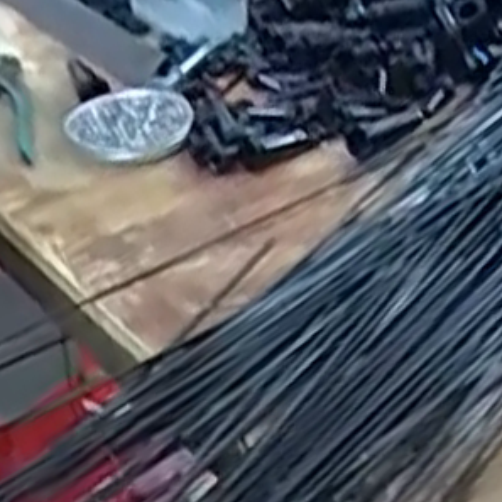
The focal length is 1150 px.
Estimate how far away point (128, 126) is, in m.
0.83
